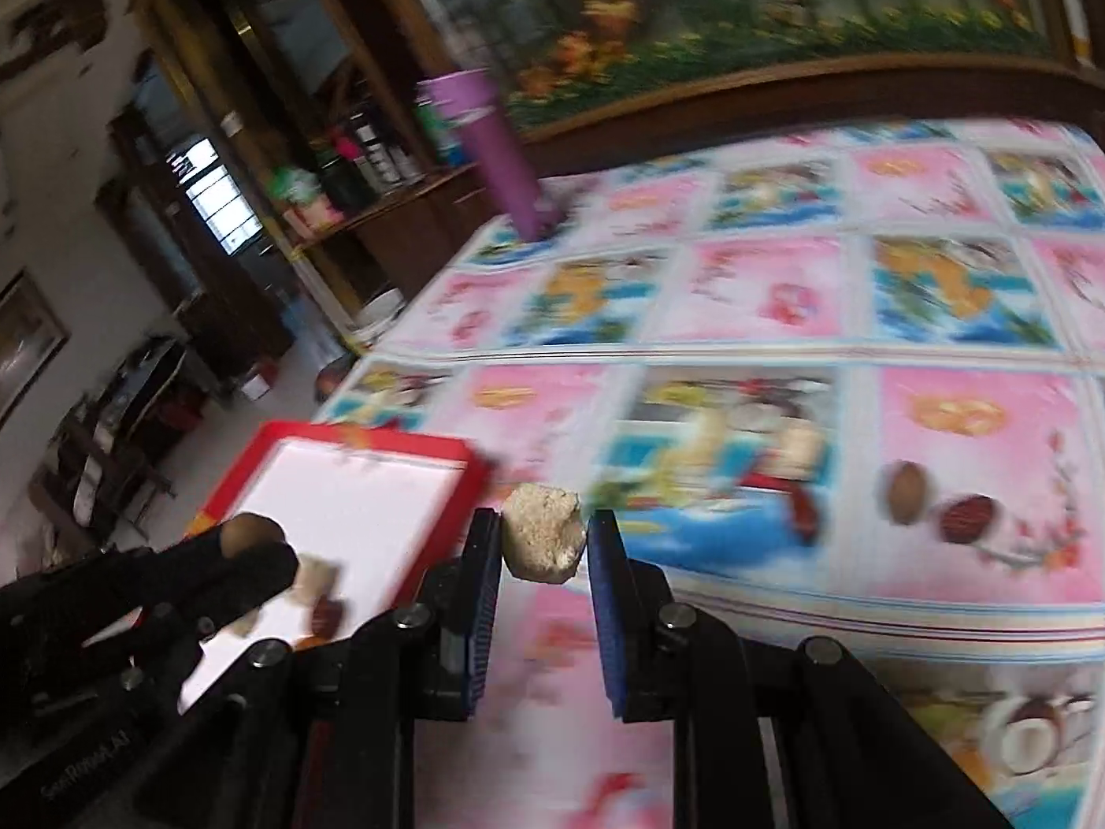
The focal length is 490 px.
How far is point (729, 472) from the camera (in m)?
0.218
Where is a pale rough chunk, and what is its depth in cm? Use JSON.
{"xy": [542, 533], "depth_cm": 11.6}
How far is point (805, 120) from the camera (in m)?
0.910
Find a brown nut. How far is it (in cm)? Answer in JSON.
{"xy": [906, 490], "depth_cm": 14.7}
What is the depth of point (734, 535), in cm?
19.4
